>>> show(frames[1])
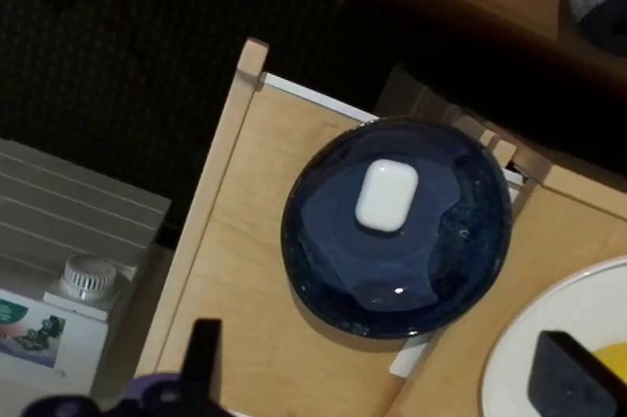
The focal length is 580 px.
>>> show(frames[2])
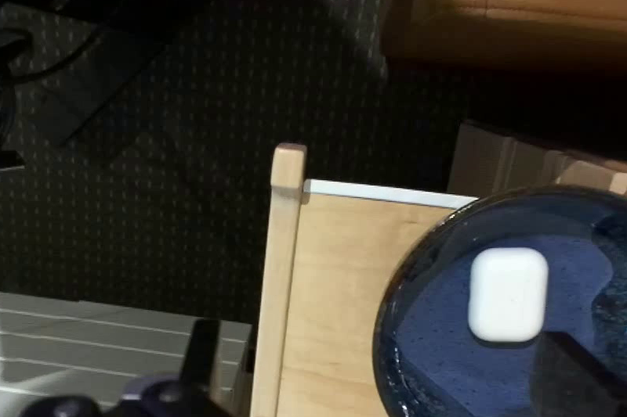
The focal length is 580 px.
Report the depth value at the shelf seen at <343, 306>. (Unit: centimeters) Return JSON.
{"value_cm": 39.7}

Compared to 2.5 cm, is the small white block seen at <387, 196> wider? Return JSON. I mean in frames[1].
{"value": true}

